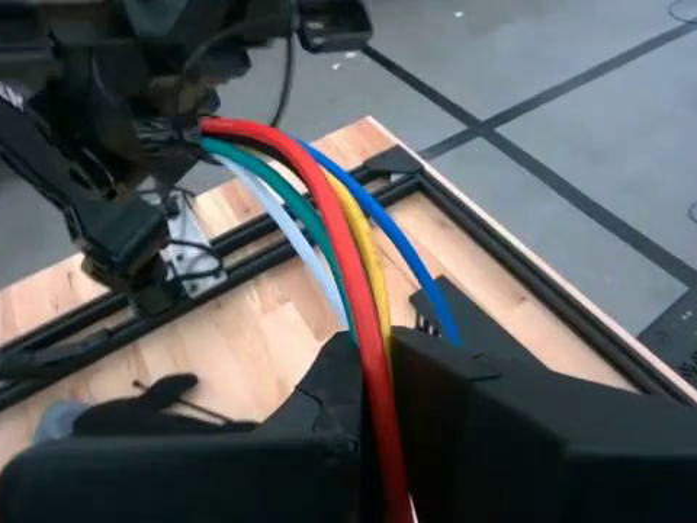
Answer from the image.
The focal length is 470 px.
[INFO] the point at <188, 240> depth: 59.8 cm.
[INFO] nearer item, the point at <567, 53> vs the point at <318, 39>: The point at <318, 39>.
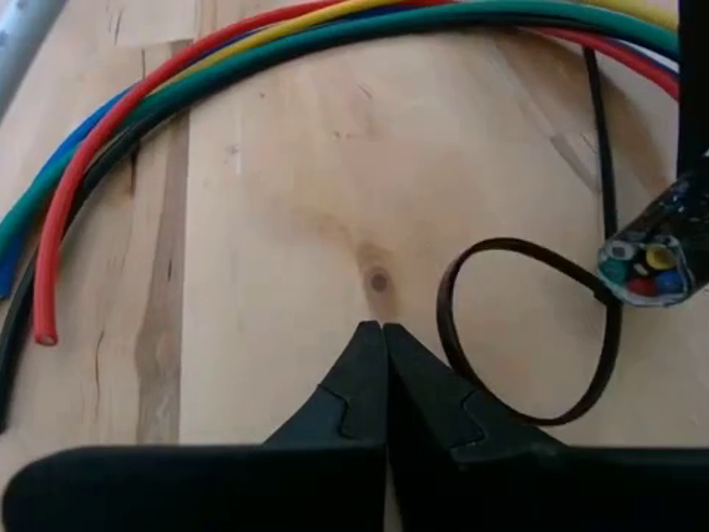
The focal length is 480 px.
[INFO] the point at <429, 396> depth: 7.2 cm.
[INFO] nearer item, the point at <705, 436> vs the point at <531, 34>: The point at <705, 436>.
